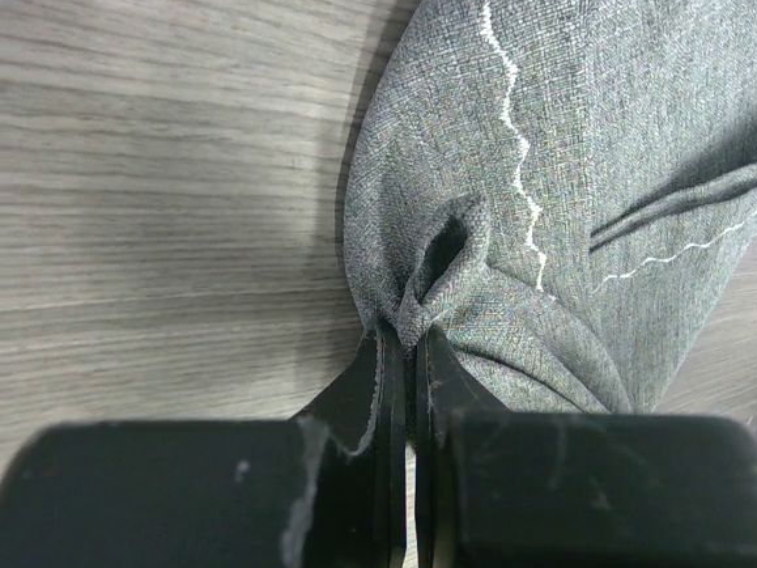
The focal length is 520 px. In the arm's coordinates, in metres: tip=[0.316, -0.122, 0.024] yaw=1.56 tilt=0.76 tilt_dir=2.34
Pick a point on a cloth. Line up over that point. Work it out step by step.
Cloth: at (588, 123)
Spot straight below the gripper: (385, 316)
Offset right in the image ~ 0.080 m
Offset up in the image ~ 0.054 m
Image right, in the arm's axes = (cos(yaw), sin(yaw)) = (cos(1.56), sin(1.56)) = (0.011, 1.000)
Image up, in the arm's axes = (-sin(yaw), cos(yaw)) = (-1.000, 0.011)
Move = offset right * image right + offset up * image up = 0.080 * (0.011, 1.000) + 0.054 * (-1.000, 0.011) = (-0.053, 0.081) m
New position = tip + move = (0.316, -0.122) + (-0.053, 0.081) = (0.263, -0.041) m
Length of the move = sqrt((-0.053)**2 + 0.081**2) = 0.097 m
Lined up before moving (within 0.02 m)? 0.097 >= 0.02, so no
